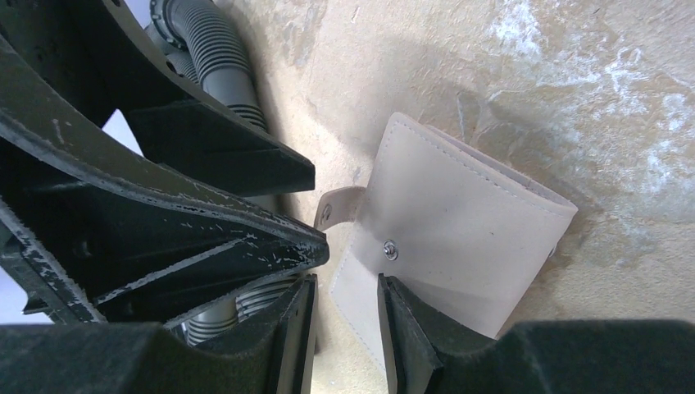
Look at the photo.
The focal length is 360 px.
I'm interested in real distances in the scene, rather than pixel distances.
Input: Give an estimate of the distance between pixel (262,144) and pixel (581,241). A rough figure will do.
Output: roughly 5 inches
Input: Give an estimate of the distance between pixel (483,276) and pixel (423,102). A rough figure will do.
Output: roughly 3 inches
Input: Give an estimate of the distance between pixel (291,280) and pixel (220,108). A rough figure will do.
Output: roughly 5 inches
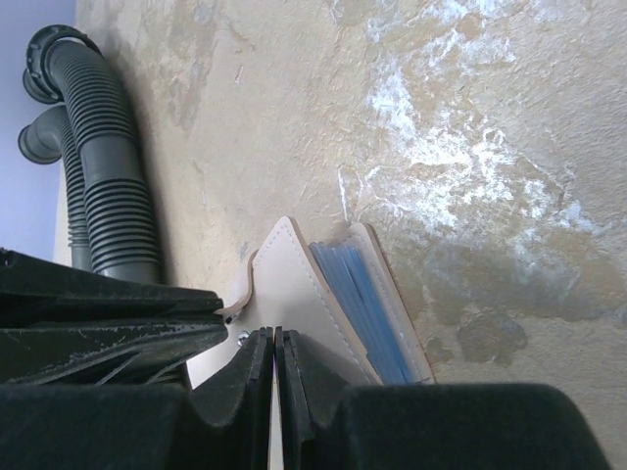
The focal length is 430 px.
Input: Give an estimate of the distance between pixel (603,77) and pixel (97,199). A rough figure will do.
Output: roughly 11 inches
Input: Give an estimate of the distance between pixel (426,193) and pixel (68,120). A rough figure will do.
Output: roughly 14 inches
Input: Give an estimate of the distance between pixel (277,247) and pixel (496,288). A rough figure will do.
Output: roughly 3 inches
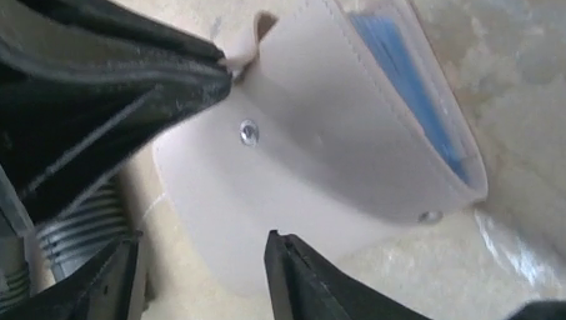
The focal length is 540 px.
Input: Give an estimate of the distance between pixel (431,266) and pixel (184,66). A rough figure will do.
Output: roughly 4 inches
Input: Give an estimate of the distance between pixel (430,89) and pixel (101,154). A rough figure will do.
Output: roughly 4 inches
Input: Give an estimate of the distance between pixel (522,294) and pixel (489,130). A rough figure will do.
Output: roughly 2 inches
